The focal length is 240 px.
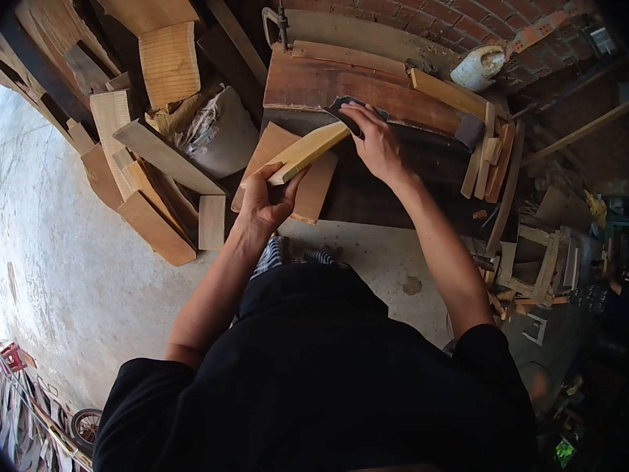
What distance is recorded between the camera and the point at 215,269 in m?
0.306

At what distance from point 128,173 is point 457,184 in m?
1.260

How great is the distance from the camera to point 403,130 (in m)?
0.579

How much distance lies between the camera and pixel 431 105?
0.574 metres

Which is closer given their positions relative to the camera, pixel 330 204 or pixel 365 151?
pixel 365 151

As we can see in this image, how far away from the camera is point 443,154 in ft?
1.955

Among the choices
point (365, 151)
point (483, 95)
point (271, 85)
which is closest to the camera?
point (365, 151)

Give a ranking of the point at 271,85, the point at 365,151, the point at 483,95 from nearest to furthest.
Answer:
the point at 365,151 < the point at 271,85 < the point at 483,95

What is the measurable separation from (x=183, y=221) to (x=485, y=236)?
1317 mm

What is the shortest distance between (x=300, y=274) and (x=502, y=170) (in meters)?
0.703

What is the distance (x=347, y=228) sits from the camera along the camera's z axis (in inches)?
52.37

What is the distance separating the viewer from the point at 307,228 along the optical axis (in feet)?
4.295

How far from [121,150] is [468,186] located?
1296 millimetres

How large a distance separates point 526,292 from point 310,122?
5.604 feet

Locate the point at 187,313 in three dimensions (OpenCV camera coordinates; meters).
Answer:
(-0.171, 0.104, 0.282)

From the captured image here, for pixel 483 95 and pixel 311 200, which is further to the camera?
pixel 483 95

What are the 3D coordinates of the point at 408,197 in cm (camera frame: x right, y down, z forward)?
(13.8, -5.6, 33.4)

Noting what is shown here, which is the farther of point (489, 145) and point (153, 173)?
point (153, 173)

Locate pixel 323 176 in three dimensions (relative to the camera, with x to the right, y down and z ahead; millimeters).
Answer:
(22, -138, 553)

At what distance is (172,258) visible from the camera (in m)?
1.131

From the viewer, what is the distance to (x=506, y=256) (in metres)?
1.375

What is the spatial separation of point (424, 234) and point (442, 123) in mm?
462

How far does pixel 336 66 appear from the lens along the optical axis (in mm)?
535
